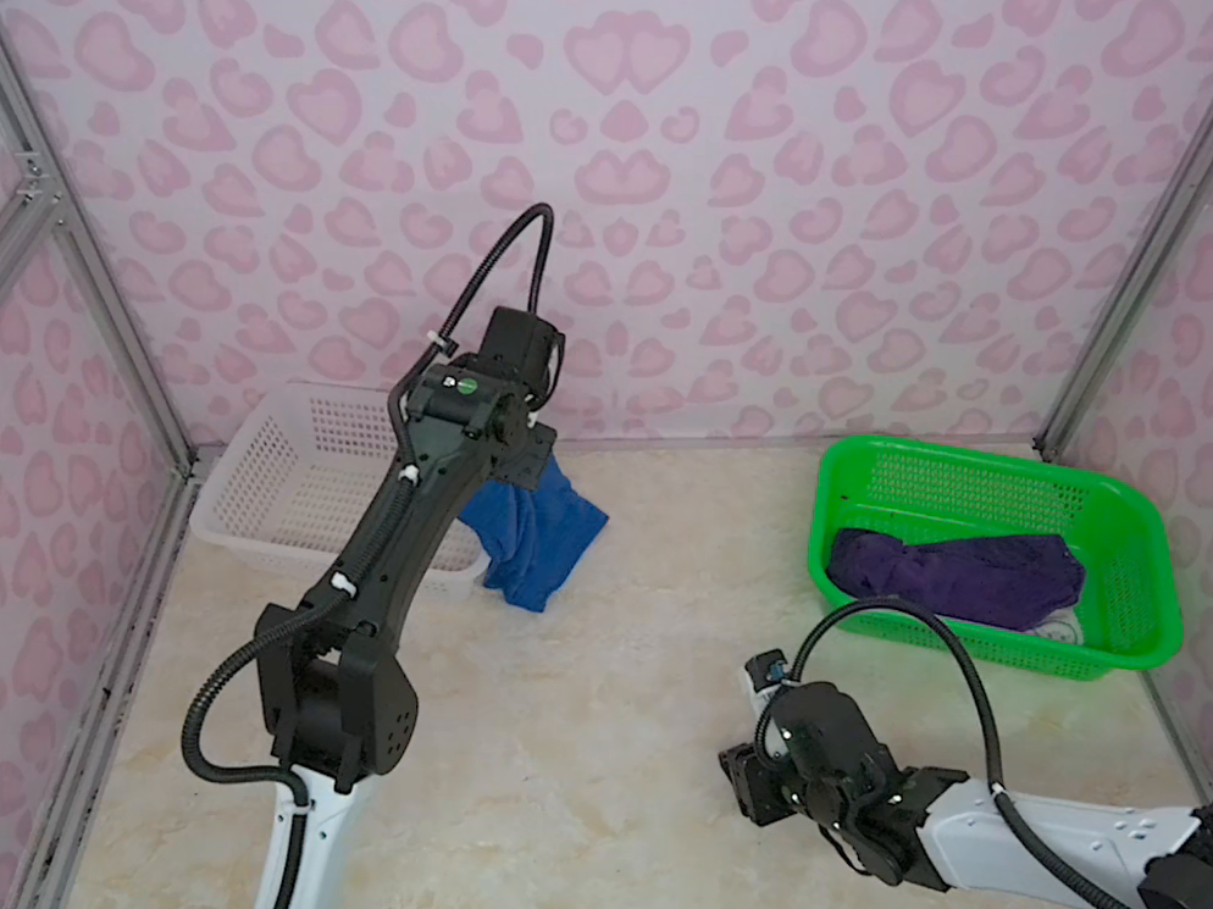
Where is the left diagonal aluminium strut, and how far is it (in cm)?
(14, 227), 88.1 cm
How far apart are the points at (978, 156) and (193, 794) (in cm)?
104.9
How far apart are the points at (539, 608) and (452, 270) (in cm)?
40.6
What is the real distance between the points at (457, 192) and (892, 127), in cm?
46.1
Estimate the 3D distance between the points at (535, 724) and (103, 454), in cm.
61.5
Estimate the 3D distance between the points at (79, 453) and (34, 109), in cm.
35.9
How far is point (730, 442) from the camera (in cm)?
125.8
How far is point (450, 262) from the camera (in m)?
1.056
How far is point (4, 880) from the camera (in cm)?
89.9
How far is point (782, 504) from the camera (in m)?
1.180
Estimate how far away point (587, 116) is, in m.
0.938
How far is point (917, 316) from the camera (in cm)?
111.9
